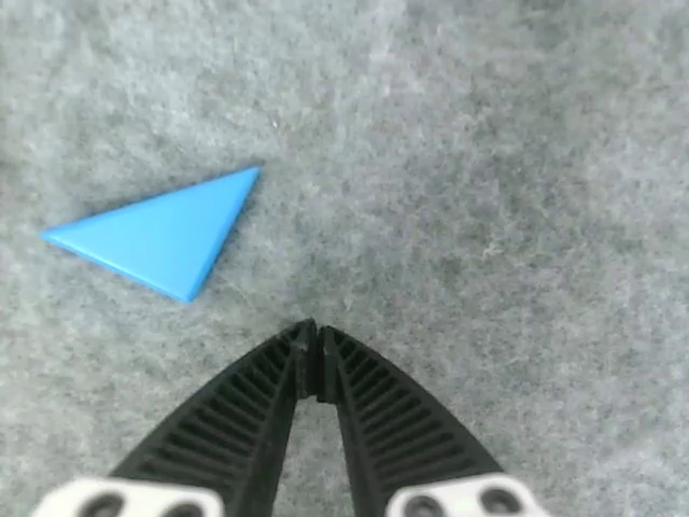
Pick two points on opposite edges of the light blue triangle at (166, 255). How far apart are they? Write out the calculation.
Real size ≈ 2.3 cm
Endpoints: (149, 199), (180, 301)
Size in the image = sqrt((180 - 149)^2 + (301 - 199)^2) = 107 px
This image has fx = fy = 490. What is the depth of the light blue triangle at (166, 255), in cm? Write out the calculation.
Depth = focal length * real size / size in the image = 490 * 2.3 / 107 = 10.5 cm
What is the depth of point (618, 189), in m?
0.125
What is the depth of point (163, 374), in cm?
11.8
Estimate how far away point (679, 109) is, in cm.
12.5
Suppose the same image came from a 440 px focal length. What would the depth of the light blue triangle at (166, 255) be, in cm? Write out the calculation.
Depth = focal length * real size / size in the image = 440 * 2.3 / 107 = 9.5 cm
